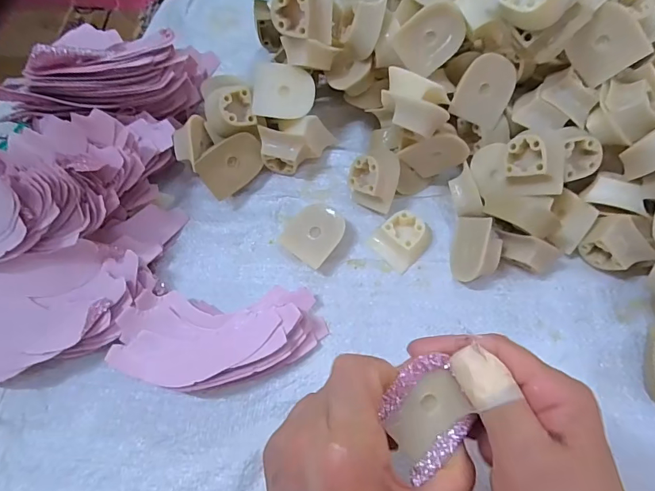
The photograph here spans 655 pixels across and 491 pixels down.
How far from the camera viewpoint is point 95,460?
291 millimetres

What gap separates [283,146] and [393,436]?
239 millimetres

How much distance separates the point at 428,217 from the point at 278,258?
132 millimetres

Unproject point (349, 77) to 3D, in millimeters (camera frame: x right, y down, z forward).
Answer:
(18, -137, 341)

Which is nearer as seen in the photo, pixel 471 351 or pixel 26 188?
pixel 471 351

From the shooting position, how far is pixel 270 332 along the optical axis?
300mm

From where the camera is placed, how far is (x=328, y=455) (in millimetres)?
168

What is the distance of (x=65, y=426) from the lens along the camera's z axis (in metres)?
0.302

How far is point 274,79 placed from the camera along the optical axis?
34.2 cm

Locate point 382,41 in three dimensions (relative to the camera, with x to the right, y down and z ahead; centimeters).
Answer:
(4.1, -15.4, 31.5)

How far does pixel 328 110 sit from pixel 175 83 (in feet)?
0.441

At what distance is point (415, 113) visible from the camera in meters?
0.288

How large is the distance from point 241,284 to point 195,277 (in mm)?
41

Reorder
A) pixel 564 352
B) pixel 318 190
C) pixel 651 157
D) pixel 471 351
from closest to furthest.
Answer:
1. pixel 471 351
2. pixel 651 157
3. pixel 564 352
4. pixel 318 190

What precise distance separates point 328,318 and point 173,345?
114 millimetres

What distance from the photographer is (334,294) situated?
334 mm

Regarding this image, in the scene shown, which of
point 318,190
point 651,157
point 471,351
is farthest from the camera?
point 318,190

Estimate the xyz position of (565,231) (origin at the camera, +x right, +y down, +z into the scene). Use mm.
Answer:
(186, -11, 325)

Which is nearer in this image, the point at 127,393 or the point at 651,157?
the point at 651,157

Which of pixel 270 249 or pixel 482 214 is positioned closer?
pixel 482 214

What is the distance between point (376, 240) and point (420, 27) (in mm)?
164

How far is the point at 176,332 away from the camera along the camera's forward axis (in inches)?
12.02

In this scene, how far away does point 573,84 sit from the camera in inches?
11.99
